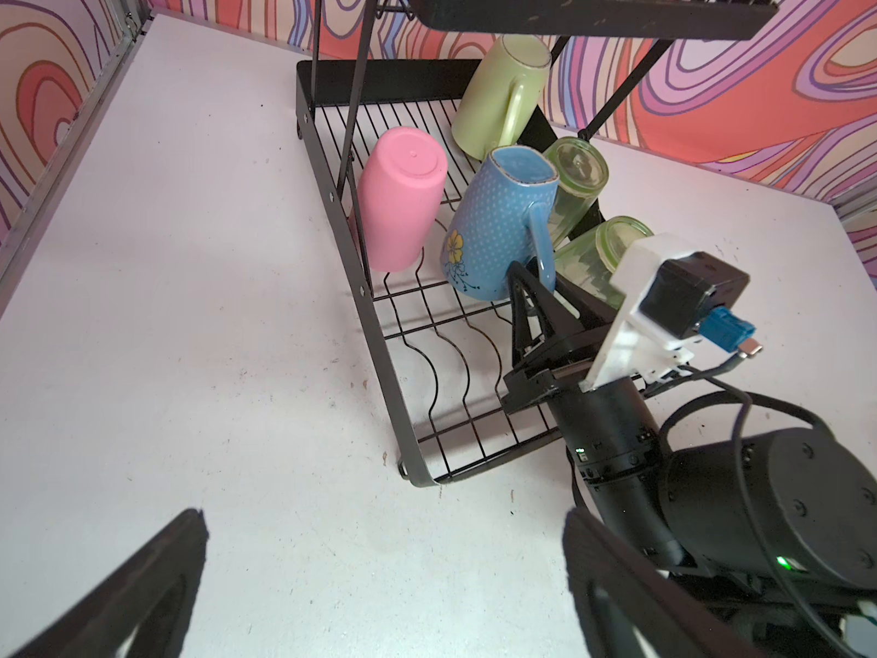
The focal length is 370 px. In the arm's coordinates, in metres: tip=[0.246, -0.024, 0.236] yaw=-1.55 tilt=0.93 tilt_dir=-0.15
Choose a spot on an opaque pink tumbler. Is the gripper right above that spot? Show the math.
Opaque pink tumbler: pixel (404, 172)
Spot straight below the gripper: (316, 521)
Offset right in the picture ≈ 0.041 m
Offset up in the picture ≈ 0.221 m
Picture right, in the arm's axes = (cos(yaw), sin(yaw)) = (cos(-1.55), sin(-1.55)) = (0.021, -1.000)
Picture up, in the arm's axes = (-sin(yaw), cos(yaw)) = (1.000, 0.021)
Move = offset right * picture right + offset up * picture up = 0.041 * (0.021, -1.000) + 0.221 * (1.000, 0.021) = (0.222, -0.036) m
New position = tip + move = (0.246, -0.024) + (0.222, -0.036) = (0.468, -0.060) m
Distance to move = sqrt(0.222^2 + (-0.036)^2) = 0.225 m
Lined up (within 0.02 m)? 0.225 >= 0.02, so no
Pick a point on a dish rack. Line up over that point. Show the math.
Dish rack: pixel (437, 336)
Spot straight below the gripper: (316, 521)
Offset right in the picture ≈ 0.104 m
Offset up in the picture ≈ 0.149 m
Picture right, in the arm's axes = (cos(yaw), sin(yaw)) = (cos(-1.55), sin(-1.55)) = (0.021, -1.000)
Picture up, in the arm's axes = (-sin(yaw), cos(yaw)) = (1.000, 0.021)
Move = offset right * picture right + offset up * picture up = 0.104 * (0.021, -1.000) + 0.149 * (1.000, 0.021) = (0.151, -0.101) m
New position = tip + move = (0.246, -0.024) + (0.151, -0.101) = (0.397, -0.125) m
Distance to move = sqrt(0.151^2 + (-0.101)^2) = 0.182 m
Lined up to begin with (within 0.02 m)? 0.182 >= 0.02, so no
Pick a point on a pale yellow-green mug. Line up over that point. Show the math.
Pale yellow-green mug: pixel (499, 101)
Spot straight below the gripper: (316, 521)
Offset right in the picture ≈ 0.158 m
Offset up in the picture ≈ 0.371 m
Picture right, in the arm's axes = (cos(yaw), sin(yaw)) = (cos(-1.55), sin(-1.55)) = (0.021, -1.000)
Picture up, in the arm's axes = (-sin(yaw), cos(yaw)) = (1.000, 0.021)
Move = offset right * picture right + offset up * picture up = 0.158 * (0.021, -1.000) + 0.371 * (1.000, 0.021) = (0.374, -0.150) m
New position = tip + move = (0.246, -0.024) + (0.374, -0.150) = (0.620, -0.174) m
Distance to move = sqrt(0.374^2 + (-0.150)^2) = 0.403 m
Lined up to begin with (within 0.02 m)? 0.403 >= 0.02, so no
